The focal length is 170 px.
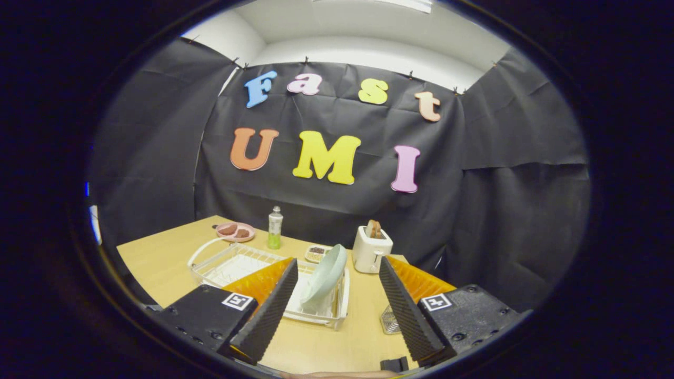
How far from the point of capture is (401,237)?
0.930m

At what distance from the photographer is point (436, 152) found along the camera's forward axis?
912mm

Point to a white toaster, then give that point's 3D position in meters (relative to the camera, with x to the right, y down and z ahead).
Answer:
(371,249), at (0.109, 0.235, 0.585)

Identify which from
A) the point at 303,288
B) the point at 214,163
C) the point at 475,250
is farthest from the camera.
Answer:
the point at 214,163

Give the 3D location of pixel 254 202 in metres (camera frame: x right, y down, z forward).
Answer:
(-0.514, 0.058, 0.901)

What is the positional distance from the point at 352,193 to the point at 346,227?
21.6cm

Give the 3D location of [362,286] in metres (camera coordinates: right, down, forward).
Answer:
(0.070, 0.359, 0.488)

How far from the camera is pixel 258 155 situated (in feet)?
2.924

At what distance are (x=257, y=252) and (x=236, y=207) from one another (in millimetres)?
535

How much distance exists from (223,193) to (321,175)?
639 mm

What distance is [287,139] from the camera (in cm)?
90.3

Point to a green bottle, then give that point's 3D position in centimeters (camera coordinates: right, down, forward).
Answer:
[275, 228], at (-28.3, 16.7, 66.9)

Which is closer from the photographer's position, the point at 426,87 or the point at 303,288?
the point at 303,288

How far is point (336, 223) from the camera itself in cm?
91.9

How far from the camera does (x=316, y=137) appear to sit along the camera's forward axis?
91.2cm

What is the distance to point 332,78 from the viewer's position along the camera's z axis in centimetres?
88.5

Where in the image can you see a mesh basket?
[390, 320]

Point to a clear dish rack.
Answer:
(231, 263)

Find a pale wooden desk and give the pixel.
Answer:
(158, 258)

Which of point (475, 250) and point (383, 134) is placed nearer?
point (475, 250)

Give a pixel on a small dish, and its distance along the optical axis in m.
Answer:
[317, 253], 0.694 m

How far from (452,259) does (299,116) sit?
134.2cm

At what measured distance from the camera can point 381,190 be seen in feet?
3.003
